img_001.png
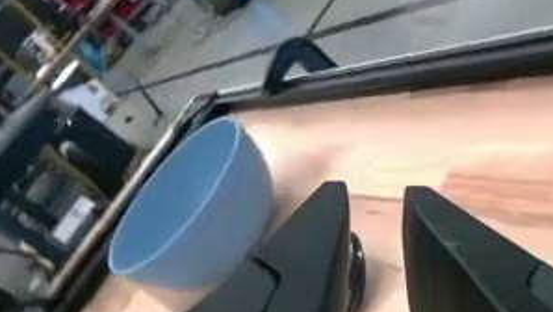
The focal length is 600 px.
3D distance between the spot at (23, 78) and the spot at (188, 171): 4.64 m
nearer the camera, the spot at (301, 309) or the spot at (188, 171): the spot at (301, 309)
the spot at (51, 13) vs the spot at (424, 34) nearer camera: the spot at (424, 34)
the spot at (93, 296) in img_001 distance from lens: 0.69 m
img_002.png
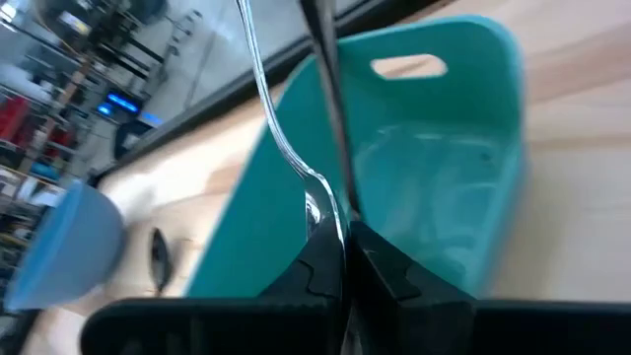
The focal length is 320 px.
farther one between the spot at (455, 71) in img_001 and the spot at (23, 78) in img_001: the spot at (23, 78) in img_001
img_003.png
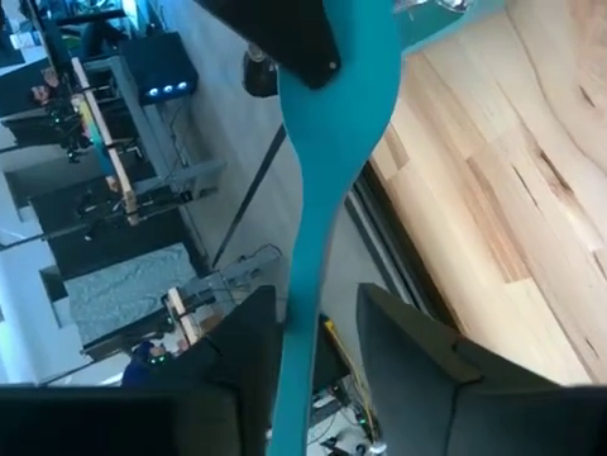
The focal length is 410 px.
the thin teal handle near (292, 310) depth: 0.10 m
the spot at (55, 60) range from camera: 3.37 m
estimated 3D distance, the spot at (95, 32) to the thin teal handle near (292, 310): 4.66 m
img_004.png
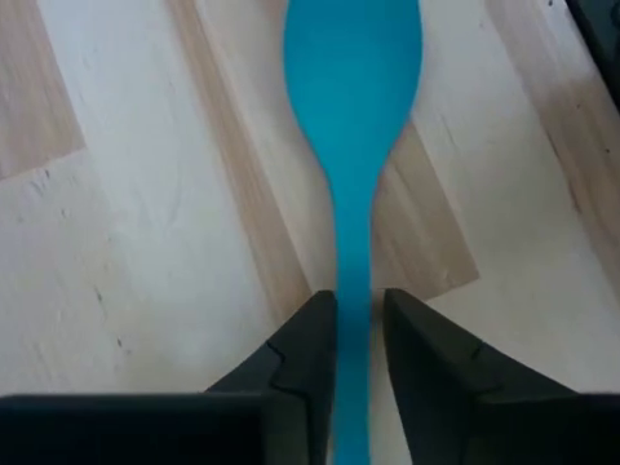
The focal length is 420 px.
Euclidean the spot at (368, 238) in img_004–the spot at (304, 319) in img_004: 0.03 m
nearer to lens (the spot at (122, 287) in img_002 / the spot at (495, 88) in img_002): the spot at (495, 88) in img_002
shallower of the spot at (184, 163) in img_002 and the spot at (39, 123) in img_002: the spot at (184, 163) in img_002
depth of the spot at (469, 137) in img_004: 0.12 m
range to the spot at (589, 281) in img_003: 0.25 m
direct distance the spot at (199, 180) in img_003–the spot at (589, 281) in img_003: 3.66 m
